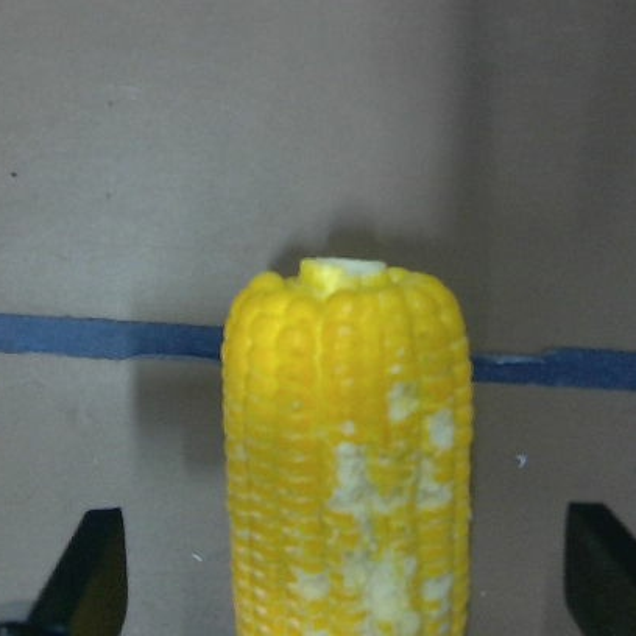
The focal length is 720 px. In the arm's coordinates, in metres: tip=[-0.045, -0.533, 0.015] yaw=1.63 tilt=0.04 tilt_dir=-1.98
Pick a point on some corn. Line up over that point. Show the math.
Corn: at (349, 451)
Spot straight below the gripper: (339, 523)
Error right in the image ~ 0.001 m
Error up in the image ~ 0.027 m
Image right, in the arm's axes = (cos(yaw), sin(yaw)) = (cos(1.63), sin(1.63)) = (-0.059, 0.998)
Image up, in the arm's axes = (-sin(yaw), cos(yaw)) = (-0.998, -0.059)
Move = error right * image right + error up * image up = 0.001 * (-0.059, 0.998) + 0.027 * (-0.998, -0.059) = (-0.027, -0.001) m
Goal = tip + move = (-0.045, -0.533) + (-0.027, -0.001) = (-0.072, -0.534) m
Length of the move = sqrt((-0.027)**2 + (-0.001)**2) = 0.027 m
Lined up before moving (within 0.02 m)? 0.027 >= 0.02, so no
